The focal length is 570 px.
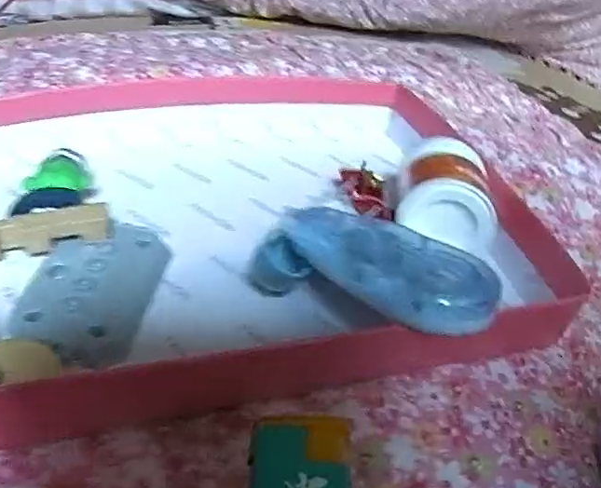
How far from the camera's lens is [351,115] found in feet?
1.048

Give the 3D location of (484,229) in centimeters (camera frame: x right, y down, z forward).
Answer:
(7.4, -0.8, 22.6)

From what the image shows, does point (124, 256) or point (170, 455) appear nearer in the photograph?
point (170, 455)

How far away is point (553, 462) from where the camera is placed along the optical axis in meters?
0.171

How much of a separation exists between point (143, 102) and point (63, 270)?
11.7cm

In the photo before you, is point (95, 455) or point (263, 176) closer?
point (95, 455)

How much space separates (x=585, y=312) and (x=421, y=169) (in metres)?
0.099

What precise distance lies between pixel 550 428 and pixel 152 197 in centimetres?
18.4

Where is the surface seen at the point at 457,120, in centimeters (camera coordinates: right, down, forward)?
(9.6, -8.0, 34.4)

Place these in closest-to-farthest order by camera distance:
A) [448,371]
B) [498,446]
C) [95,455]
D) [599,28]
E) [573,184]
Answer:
[95,455] → [498,446] → [448,371] → [573,184] → [599,28]

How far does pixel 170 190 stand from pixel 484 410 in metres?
0.158

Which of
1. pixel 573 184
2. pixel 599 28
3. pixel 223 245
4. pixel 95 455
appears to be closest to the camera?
pixel 95 455

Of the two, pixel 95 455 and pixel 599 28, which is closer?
pixel 95 455

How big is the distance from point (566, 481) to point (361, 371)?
81 mm

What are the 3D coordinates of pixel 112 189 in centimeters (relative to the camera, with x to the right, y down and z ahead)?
(-8.1, -2.7, 24.2)

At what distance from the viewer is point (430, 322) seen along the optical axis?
157mm

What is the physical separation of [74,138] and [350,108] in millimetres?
148

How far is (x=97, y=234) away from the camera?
0.657 feet

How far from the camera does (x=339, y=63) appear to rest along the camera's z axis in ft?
1.637

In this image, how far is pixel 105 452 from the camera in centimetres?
14.7

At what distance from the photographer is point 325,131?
12.47 inches

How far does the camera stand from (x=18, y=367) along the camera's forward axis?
0.149 meters

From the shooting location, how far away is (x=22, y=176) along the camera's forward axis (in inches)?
9.57
